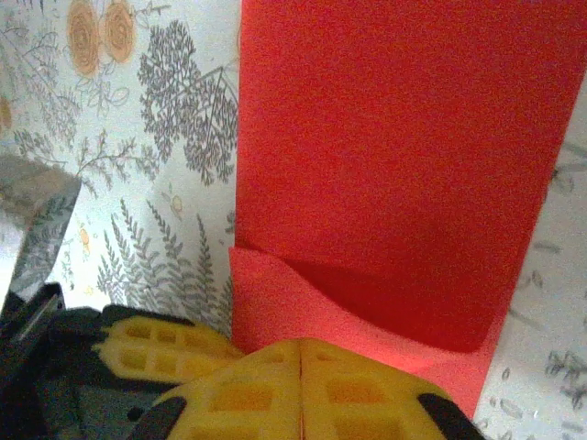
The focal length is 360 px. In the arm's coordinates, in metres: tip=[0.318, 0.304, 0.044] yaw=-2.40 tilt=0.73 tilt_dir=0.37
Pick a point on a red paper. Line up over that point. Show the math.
Red paper: at (402, 123)
Going straight down, the gripper lands at: (359, 314)
Offset right in the picture ≈ 0.013 m
Offset up in the picture ≈ 0.060 m
Picture right, in the arm's axes = (cos(yaw), sin(yaw)) = (cos(-2.40), sin(-2.40)) = (-0.737, -0.675)
Picture up, in the arm's axes = (-sin(yaw), cos(yaw)) = (0.675, -0.737)
Move = offset right × picture right + offset up × picture up = 0.013 × (-0.737, -0.675) + 0.060 × (0.675, -0.737) = (0.031, -0.053) m
Goal = tip + move = (0.318, 0.304) + (0.031, -0.053) = (0.349, 0.251) m
Distance to move = √(0.031² + (-0.053)²) = 0.061 m
Already lined up (within 0.02 m)? 0.061 ≥ 0.02, so no
